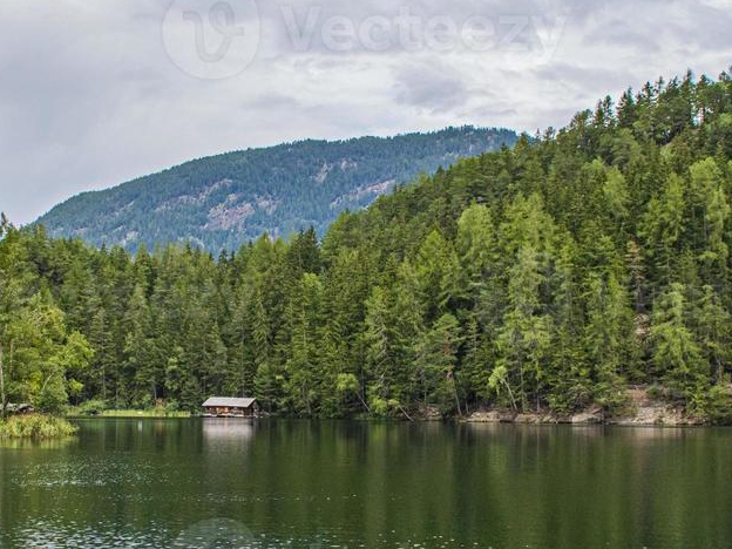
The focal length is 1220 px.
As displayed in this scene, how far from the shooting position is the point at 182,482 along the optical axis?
5915 cm

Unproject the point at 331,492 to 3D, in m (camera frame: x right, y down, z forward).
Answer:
(-1.59, 9.88, 54.89)

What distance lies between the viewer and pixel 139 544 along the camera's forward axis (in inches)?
1518

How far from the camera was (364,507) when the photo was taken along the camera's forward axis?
4883 centimetres

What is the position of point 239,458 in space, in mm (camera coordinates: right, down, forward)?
(-8079, 11734, 77032)

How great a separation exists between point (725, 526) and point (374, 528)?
39.9 feet

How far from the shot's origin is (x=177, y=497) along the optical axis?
5205cm

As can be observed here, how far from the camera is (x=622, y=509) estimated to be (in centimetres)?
4805

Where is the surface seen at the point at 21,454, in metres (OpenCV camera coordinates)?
(-21.37, 11.17, 74.05)

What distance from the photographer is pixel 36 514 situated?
148 ft

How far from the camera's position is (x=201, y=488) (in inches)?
2215

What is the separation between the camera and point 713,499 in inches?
2030

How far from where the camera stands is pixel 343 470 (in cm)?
6702
